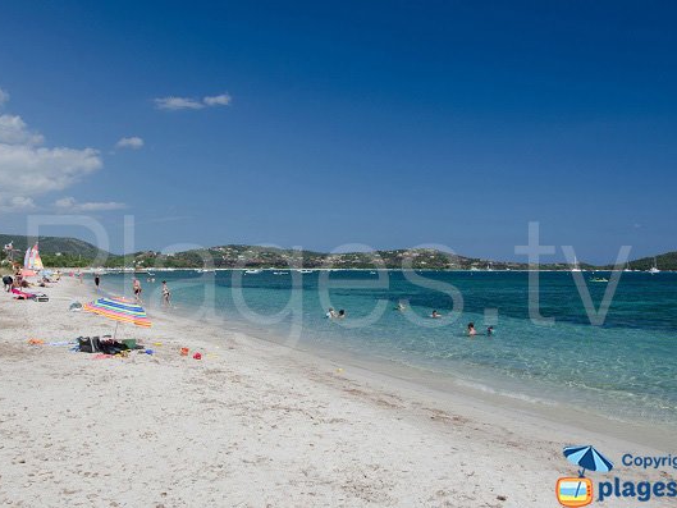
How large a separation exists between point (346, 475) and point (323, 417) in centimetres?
267

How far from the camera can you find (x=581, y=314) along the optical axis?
129 feet

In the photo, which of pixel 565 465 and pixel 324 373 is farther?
pixel 324 373

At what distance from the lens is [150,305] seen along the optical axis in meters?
37.6

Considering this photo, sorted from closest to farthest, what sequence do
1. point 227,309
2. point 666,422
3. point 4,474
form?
point 4,474
point 666,422
point 227,309

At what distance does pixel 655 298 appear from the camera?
5631 cm

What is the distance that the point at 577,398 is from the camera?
1320 centimetres

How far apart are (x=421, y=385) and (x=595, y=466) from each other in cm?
785

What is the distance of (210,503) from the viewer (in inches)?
228

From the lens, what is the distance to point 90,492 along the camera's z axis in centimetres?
580

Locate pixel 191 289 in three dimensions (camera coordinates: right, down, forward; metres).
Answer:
(-20.95, 5.13, 65.72)

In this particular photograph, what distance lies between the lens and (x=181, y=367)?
1318 centimetres

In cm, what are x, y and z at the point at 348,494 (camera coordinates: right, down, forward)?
(13, 322, 625)

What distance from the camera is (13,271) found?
5546 cm

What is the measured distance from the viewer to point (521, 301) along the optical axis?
52207mm

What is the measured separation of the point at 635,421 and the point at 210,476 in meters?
9.99

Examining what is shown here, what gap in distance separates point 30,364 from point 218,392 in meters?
5.25

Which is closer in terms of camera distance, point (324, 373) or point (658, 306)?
point (324, 373)

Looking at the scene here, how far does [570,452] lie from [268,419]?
526 centimetres

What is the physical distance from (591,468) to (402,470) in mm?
2579

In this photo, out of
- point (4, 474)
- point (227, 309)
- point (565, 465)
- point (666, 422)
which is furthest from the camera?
point (227, 309)

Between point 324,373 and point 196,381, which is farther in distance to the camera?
point 324,373

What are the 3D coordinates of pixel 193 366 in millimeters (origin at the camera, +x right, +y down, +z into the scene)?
(-4247, 3310, 13559)
